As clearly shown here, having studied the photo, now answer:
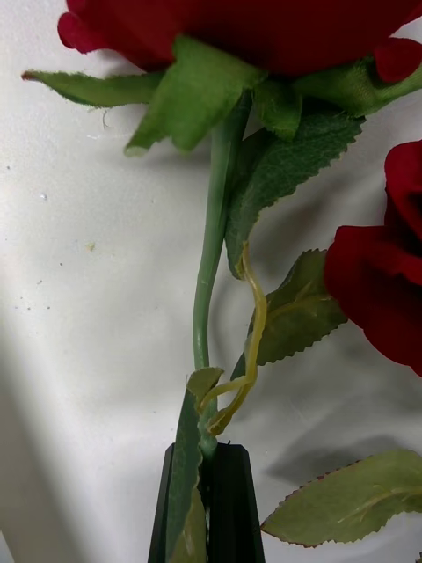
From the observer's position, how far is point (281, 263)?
10.9 centimetres

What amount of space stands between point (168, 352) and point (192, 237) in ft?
0.128

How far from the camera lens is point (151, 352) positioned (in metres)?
0.115

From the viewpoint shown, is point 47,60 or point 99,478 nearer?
point 47,60

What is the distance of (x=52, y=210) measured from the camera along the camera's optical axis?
0.106 meters

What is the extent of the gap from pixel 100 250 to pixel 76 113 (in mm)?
41

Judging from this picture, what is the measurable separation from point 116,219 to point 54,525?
0.382ft

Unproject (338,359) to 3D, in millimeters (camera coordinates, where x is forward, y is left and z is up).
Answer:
(115, -43, -26)

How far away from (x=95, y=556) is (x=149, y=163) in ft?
0.478

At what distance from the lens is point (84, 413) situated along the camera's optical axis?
11.9 cm

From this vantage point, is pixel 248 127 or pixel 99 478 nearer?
pixel 248 127

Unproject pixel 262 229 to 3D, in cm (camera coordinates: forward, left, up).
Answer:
(10.7, -1.7, 1.6)

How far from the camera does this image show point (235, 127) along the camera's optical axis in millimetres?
93

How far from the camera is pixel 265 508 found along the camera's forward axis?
126 mm

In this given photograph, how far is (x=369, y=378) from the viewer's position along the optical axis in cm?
11.7

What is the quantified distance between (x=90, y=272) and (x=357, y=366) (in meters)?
0.094

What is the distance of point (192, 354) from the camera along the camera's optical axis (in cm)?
11.5

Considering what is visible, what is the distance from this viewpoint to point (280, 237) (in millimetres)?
108

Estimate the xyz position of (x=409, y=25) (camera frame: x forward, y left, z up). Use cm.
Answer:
(9.5, -5.6, 7.2)

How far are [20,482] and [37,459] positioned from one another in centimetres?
1.2
